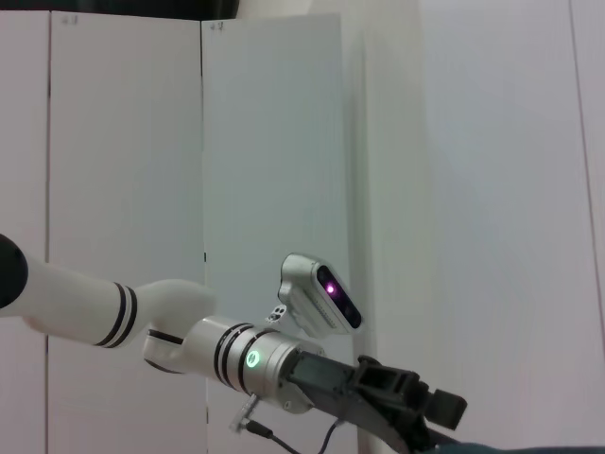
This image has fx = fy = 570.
Input: Give the 3D distance separating the surface at [236, 397] and the surface at [432, 210]. Round it.
Output: Roughly 0.8 m.
Input: Give the 3D distance separating the surface at [61, 429] and the surface at [436, 214]. Round it.
Output: Roughly 1.1 m.
Input: Give the 3D distance separating the surface at [302, 146] and the surface at [173, 166]. Round it.
Output: Roughly 0.4 m.
Input: Where along the depth axis is the surface at [432, 210], counting from the camera? Round it.
Output: Roughly 1.1 m.
Input: camera to the surface at [61, 429] longer than camera to the surface at [436, 214]? Return a boolean.
Output: True
Input: I want to know how far the surface at [95, 204] is from the camera. Round it.
Output: Roughly 1.6 m.
Input: From the camera, how far is the surface at [173, 166]? Round it.
Output: Roughly 1.6 m.
